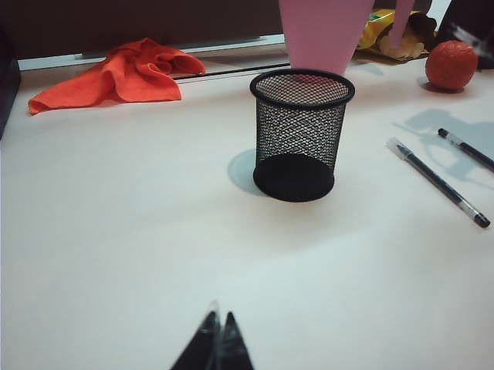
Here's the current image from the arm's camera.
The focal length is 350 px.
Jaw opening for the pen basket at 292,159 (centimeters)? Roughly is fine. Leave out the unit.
7
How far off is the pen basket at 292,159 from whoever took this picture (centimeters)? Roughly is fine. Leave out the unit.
31
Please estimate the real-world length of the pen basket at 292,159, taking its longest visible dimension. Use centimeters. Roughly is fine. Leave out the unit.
12
